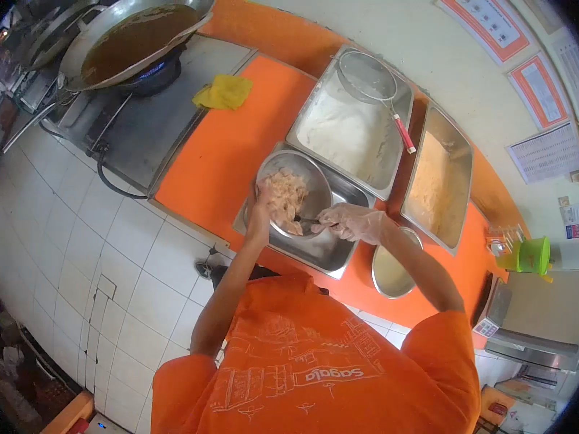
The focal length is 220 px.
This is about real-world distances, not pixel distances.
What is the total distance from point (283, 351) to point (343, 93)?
853 mm

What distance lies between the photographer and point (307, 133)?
704mm

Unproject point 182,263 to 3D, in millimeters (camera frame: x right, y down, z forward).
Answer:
(-715, 312, 1343)

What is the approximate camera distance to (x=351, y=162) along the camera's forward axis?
2.316 feet

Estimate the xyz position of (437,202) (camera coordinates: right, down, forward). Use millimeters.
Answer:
(618, -57, 778)

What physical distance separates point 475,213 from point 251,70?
120.7 cm

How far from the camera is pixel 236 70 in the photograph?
67.6cm

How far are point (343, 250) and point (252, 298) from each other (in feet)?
0.93

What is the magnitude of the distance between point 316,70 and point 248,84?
0.39 m

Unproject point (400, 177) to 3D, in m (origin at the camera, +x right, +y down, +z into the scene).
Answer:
(0.393, -0.139, 0.710)

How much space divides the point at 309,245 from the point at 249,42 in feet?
3.04

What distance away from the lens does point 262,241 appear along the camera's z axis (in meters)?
0.41

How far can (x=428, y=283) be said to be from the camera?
0.37 meters

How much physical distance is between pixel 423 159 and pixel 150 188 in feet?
3.32

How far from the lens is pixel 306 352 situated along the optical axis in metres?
0.28

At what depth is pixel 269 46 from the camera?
78.4cm

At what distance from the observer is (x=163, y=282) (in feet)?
4.33

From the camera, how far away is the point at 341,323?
364 mm
